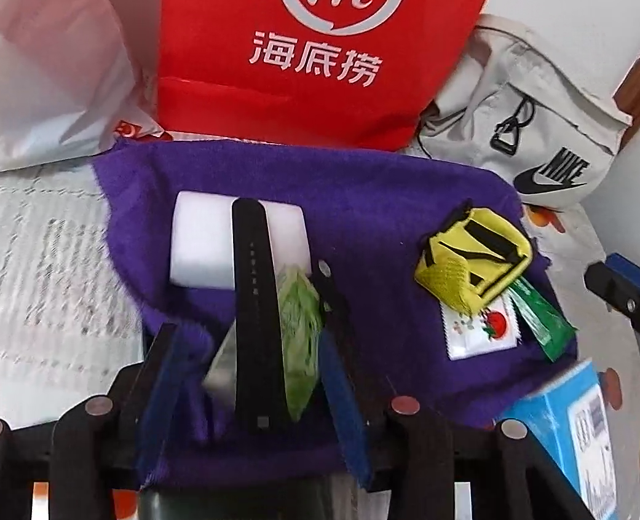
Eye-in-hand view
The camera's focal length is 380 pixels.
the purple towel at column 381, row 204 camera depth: 31.3 cm.
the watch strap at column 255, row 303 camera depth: 17.9 cm.
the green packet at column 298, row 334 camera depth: 18.3 cm.
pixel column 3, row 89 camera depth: 13.5 cm.
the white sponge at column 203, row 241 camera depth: 19.8 cm.
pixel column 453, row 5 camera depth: 21.7 cm.
